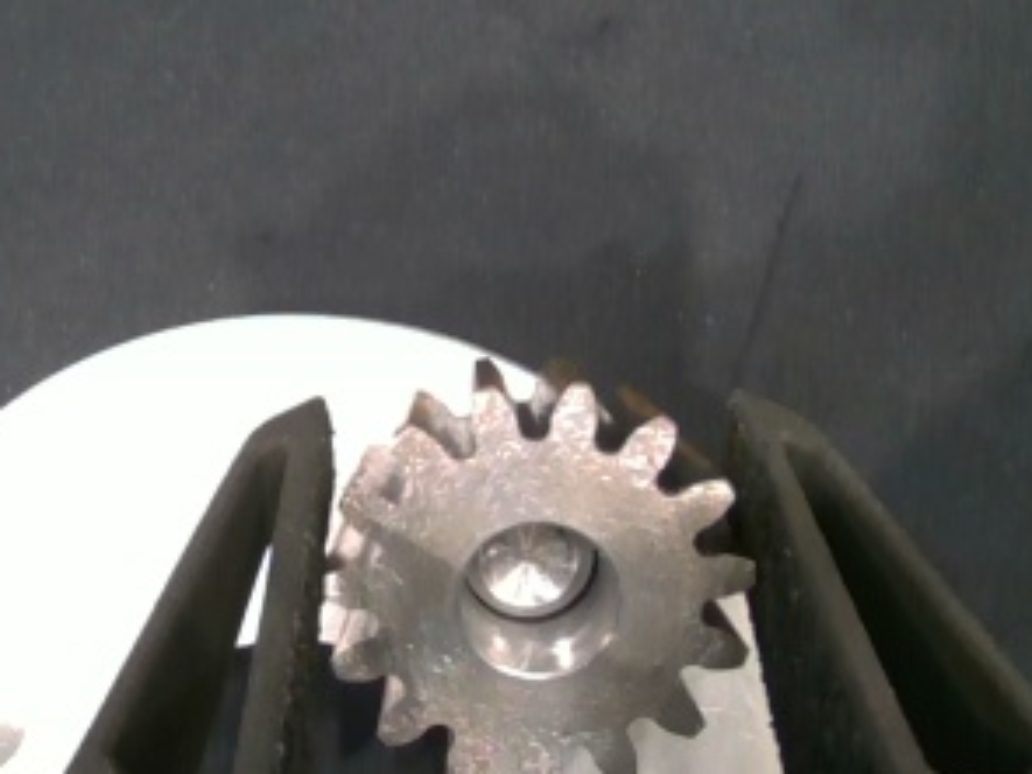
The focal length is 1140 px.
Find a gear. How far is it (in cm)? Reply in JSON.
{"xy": [522, 590], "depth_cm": 11.4}
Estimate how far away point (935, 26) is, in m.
0.141
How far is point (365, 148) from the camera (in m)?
0.149
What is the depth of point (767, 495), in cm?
10.2
